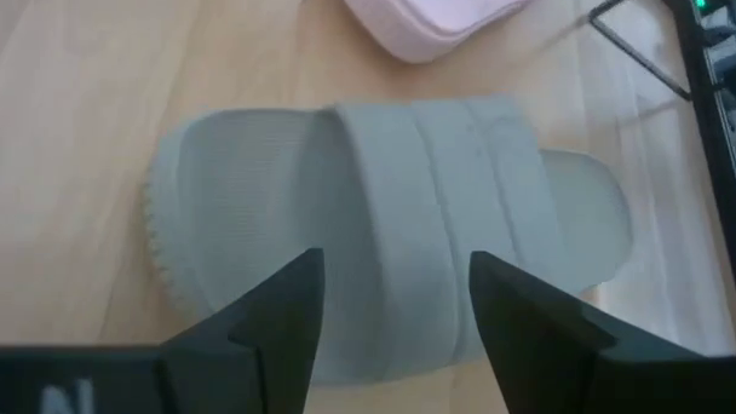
I want to know how far pixel x=449, y=82 is from the camera. [cm] Reply in plain English.
The camera sees pixel x=449, y=82 at a depth of 23.0 cm.
How far from the camera would you say pixel x=653, y=179 is? [cm] Reply in plain English.
Relative to the camera, pixel x=653, y=179 sits at a depth of 35.4 cm.
What is the distance between pixel x=104, y=262 and pixel x=291, y=36, measured point to point? [cm] Reply in plain English.
Taking depth into account, pixel x=104, y=262 and pixel x=291, y=36 are 12.0 cm apart.
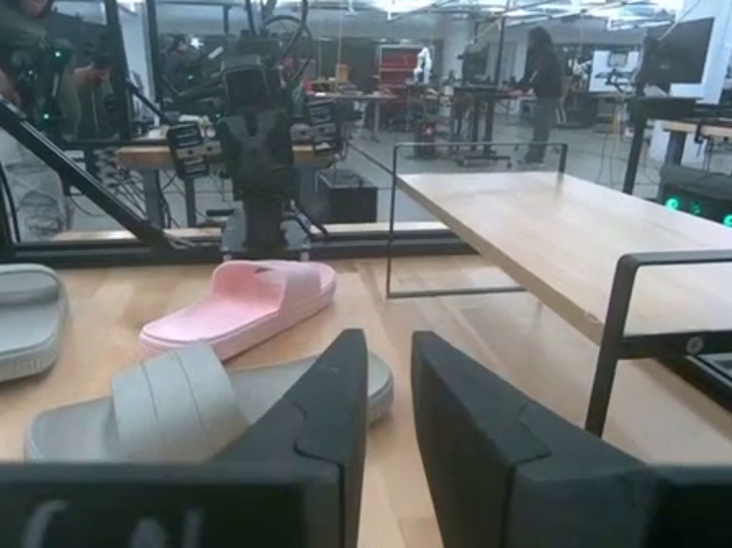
I want to know how far pixel x=700, y=496 is from the camera. [cm] Reply in plain English.
The camera sees pixel x=700, y=496 at a depth of 3.5 cm.
How far from the camera would you say pixel x=216, y=249 is? [cm] Reply in plain English.
Relative to the camera, pixel x=216, y=249 sits at a depth of 73.9 cm.
What is the distance between pixel x=700, y=496 and pixel x=216, y=249, measured point to point? [cm] Reply in plain English.
Taking depth into account, pixel x=700, y=496 and pixel x=216, y=249 are 74.2 cm apart.
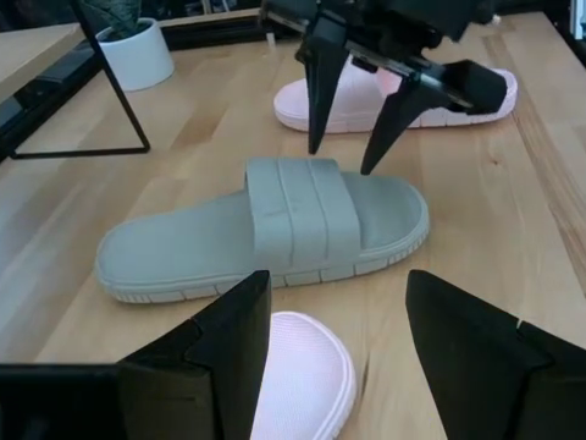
I want to know how far pixel x=493, y=335 is from the camera. [cm] Reply in plain English.
The camera sees pixel x=493, y=335 at a depth of 6.8 cm.
How far from the camera would you say pixel x=71, y=282 is? [cm] Reply in plain English.
Relative to the camera, pixel x=71, y=282 sits at a depth of 34.5 cm.
What is the distance between pixel x=173, y=230 and pixel x=585, y=251, measured point to point? [cm] Reply in plain English.
Taking depth into account, pixel x=173, y=230 and pixel x=585, y=251 are 31.4 cm apart.
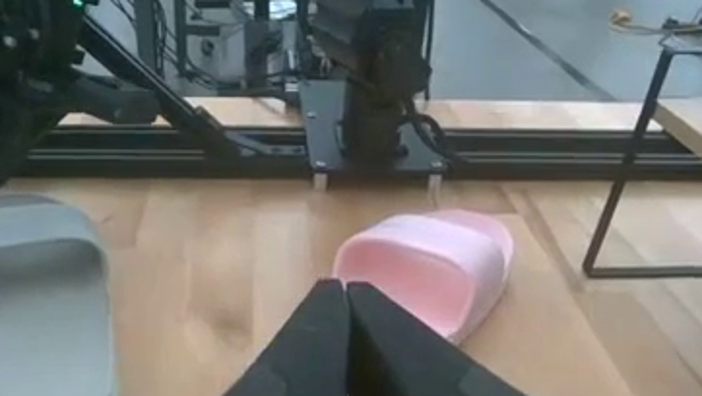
I want to know how far pixel x=464, y=167 is from the camera. [cm] Reply in plain English.
The camera sees pixel x=464, y=167 at a depth of 61.7 cm.
How far from the camera would you say pixel x=274, y=274 is? [cm] Reply in plain English.
Relative to the camera, pixel x=274, y=274 sits at a depth of 47.2 cm.
What is the distance between pixel x=510, y=224 and pixel x=181, y=214, measured point to point? [cm] Reply in plain English.
Taking depth into account, pixel x=510, y=224 and pixel x=181, y=214 are 28.6 cm apart.
